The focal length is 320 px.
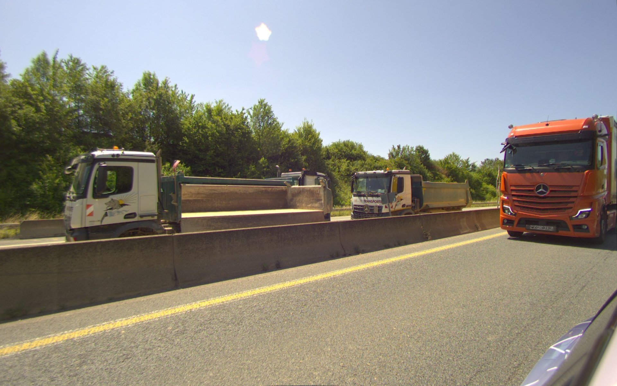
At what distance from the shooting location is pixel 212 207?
12.5m

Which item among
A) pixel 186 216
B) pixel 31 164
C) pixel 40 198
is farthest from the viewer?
pixel 31 164

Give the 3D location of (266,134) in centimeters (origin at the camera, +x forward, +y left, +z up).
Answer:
(3700, 442, 607)

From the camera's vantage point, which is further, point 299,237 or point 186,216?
point 186,216

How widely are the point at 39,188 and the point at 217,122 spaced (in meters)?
20.6

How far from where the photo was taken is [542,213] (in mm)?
9773

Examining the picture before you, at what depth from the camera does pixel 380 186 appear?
16359mm

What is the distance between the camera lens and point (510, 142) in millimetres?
10571

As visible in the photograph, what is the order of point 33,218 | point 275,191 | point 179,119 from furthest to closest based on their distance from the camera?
point 179,119, point 33,218, point 275,191

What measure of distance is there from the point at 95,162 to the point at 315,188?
7.96 meters

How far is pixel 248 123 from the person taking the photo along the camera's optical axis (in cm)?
3665

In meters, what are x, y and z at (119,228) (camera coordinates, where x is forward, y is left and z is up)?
(8.28, 4.80, -0.99)

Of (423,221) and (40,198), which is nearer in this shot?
(423,221)

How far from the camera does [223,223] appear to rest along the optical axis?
1007 centimetres

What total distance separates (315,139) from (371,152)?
1629 cm

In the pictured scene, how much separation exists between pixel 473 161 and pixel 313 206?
77.3 metres

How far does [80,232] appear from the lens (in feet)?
25.7

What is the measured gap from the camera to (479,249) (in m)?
8.49

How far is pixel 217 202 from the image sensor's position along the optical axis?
1260 cm

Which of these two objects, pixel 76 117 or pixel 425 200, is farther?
pixel 76 117

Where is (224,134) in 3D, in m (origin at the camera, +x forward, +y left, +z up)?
(33.94, 8.50, 5.59)

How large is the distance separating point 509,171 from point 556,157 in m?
2.15

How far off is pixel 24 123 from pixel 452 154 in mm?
72303
